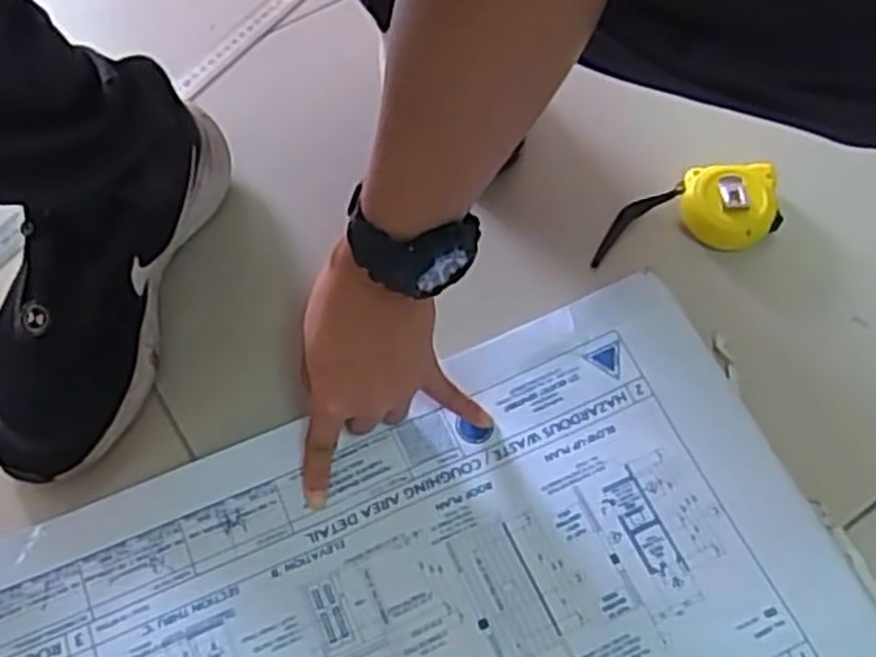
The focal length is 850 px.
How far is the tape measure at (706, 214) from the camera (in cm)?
65.5
